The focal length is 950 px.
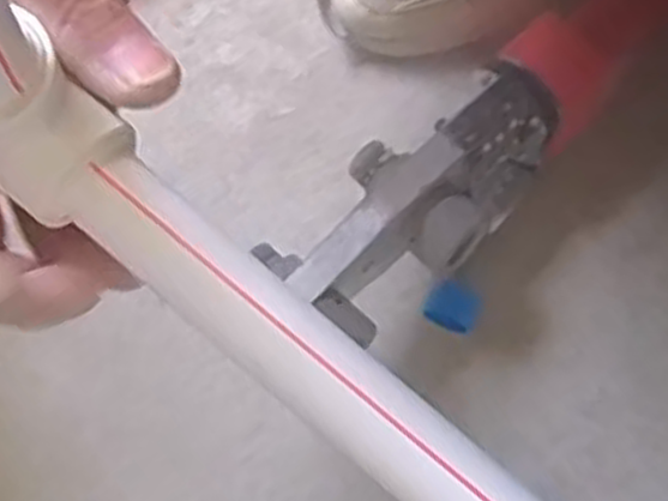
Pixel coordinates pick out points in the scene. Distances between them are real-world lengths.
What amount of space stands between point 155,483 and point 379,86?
26.6 centimetres

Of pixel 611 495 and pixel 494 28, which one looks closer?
pixel 611 495

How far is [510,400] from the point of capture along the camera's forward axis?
0.516 meters

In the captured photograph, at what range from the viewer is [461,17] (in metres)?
0.553

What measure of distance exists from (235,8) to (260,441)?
276 mm

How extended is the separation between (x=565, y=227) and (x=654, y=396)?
107 mm

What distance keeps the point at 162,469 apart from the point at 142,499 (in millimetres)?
19

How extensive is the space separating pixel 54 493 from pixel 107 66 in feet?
1.111

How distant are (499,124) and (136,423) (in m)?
0.261

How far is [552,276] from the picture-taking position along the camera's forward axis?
0.537m

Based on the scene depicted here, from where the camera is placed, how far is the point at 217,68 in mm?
603

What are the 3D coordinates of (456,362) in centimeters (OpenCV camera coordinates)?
(6.8, 6.2, 52.6)

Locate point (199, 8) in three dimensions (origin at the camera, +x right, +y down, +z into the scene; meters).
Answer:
(-0.086, -0.155, 0.617)

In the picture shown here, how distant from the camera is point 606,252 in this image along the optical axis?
537 millimetres

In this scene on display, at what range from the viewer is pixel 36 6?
26.0 centimetres

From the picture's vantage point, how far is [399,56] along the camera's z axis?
0.582 metres

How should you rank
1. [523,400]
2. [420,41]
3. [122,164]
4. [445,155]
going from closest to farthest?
[122,164] → [445,155] → [523,400] → [420,41]

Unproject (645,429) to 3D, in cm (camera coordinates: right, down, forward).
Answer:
(16.8, 9.7, 50.5)

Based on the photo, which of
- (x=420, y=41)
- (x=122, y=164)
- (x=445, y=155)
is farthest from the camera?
(x=420, y=41)

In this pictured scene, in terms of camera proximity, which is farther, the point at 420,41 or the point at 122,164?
the point at 420,41

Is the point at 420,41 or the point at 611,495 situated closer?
the point at 611,495

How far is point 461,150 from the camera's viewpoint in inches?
18.33

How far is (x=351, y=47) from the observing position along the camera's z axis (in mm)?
586
